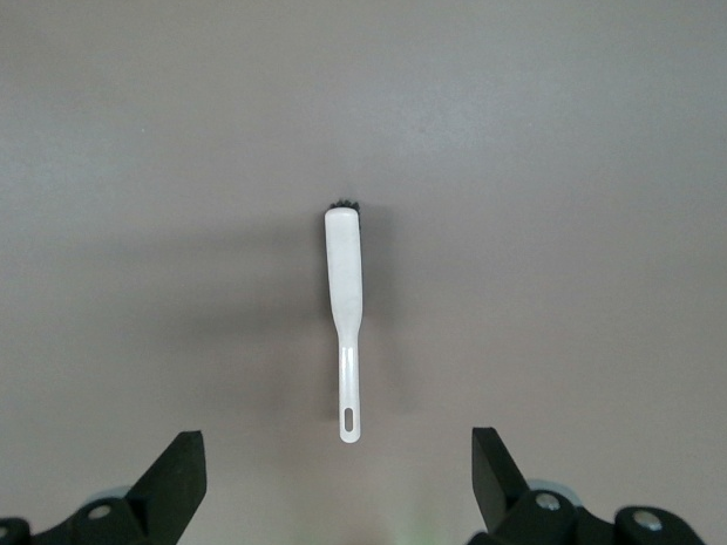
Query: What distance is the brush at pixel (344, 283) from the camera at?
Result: 543 millimeters
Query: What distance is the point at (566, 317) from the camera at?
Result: 580 millimeters
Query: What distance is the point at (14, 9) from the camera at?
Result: 517 millimeters
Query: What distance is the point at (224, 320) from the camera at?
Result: 596 millimeters
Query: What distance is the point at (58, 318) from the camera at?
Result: 602 millimeters
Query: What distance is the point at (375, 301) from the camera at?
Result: 584 millimeters
